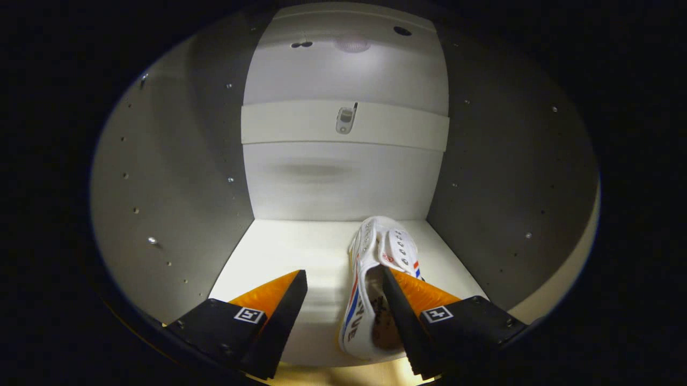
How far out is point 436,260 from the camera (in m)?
0.21

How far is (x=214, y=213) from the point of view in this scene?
16.9cm

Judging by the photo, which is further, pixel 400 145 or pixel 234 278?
pixel 400 145

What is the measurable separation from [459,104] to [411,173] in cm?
16.8

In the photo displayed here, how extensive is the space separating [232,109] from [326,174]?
19.0 centimetres

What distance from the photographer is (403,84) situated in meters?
0.21

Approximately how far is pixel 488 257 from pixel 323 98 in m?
0.34

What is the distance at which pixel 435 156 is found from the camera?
0.889ft

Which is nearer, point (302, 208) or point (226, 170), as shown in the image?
point (226, 170)

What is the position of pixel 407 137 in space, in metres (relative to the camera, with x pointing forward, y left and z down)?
(0.255, -0.097, -0.116)

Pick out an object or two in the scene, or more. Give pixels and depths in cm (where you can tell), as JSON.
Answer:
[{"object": "white sneaker", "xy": [375, 244]}, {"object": "small metal fitting", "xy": [231, 180], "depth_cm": 21.1}, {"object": "back panel", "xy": [343, 188], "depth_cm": 28.8}, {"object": "white crossbar", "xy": [290, 123], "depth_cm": 23.0}]

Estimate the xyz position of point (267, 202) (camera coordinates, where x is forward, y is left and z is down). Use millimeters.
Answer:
(284, 140, 5)

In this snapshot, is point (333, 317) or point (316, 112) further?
point (316, 112)

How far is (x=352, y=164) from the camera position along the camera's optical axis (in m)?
0.27

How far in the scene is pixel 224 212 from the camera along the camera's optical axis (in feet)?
0.64

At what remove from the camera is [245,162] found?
24.7 centimetres

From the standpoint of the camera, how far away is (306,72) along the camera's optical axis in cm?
19.1

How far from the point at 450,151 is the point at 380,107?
0.465ft
